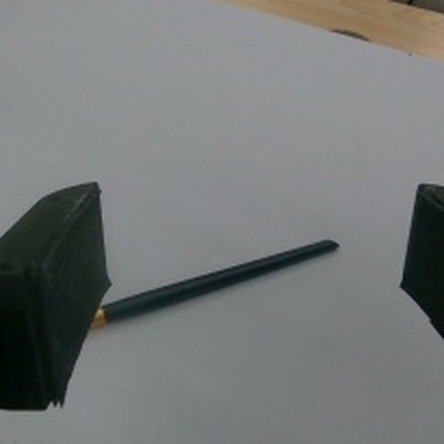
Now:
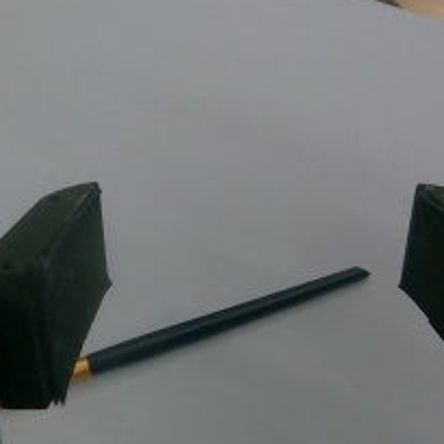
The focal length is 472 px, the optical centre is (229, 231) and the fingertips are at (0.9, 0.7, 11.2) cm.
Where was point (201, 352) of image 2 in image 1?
[199, 306]
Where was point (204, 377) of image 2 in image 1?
[201, 326]
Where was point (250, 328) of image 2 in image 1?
[240, 287]
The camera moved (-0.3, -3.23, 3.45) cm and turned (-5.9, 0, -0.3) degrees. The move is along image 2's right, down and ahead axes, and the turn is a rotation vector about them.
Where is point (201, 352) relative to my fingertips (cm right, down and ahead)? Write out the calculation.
In image 1: (199, 306)
Lens distortion: small
Corrected for the turn = (199, 306) rotated by (5.9, 0, 0.3) degrees = (199, 257)
Disparity in y = 257 - 352 = -95 px
Pixels from centre = 257 - 231 = 26 px
Depth = (focal length × move down - pixels from centre × move ahead) / disparity = (472 × (-3.23) - 26 × 3.45) / (-95) = (-1524.56 - 89.7) / (-95) = -1614.26 / (-95) = 17.0 cm
Right of the camera = (x - centre x) × depth / focal length = (201 - 229) × 17.0 / 472 = -1.0 cm
Down from the camera = (y - centre y) × depth / focal length = (352 - 231) × 17.0 / 472 = 4.4 cm
From the fingertips = (right, down, depth) - fingertips = (-1.0, 4.4, 17.0) - (0.9, 0.7, 11.2) = (-1.9, 3.7, 5.8) cm
Between the fingers? no
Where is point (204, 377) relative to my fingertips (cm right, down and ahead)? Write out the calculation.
In image 1: (201, 326)
Lens distortion: small
Corrected for the turn = (201, 326) rotated by (5.9, 0, 0.3) degrees = (201, 276)
Disparity in y = 276 - 377 = -101 px
Pixels from centre = 276 - 231 = 45 px
Depth = (focal length × move down - pixels from centre × move ahead) / disparity = (472 × (-3.23) - 45 × 3.45) / (-101) = (-1524.56 - 155.25) / (-101) = -1679.81 / (-101) = 16.6 cm
Right of the camera = (x - centre x) × depth / focal length = (204 - 229) × 16.6 / 472 = -0.9 cm
Down from the camera = (y - centre y) × depth / focal length = (377 - 231) × 16.6 / 472 = 5.1 cm
From the fingertips = (right, down, depth) - fingertips = (-0.9, 5.1, 16.6) - (0.9, 0.7, 11.2) = (-1.8, 4.4, 5.4) cm
Between the fingers? no
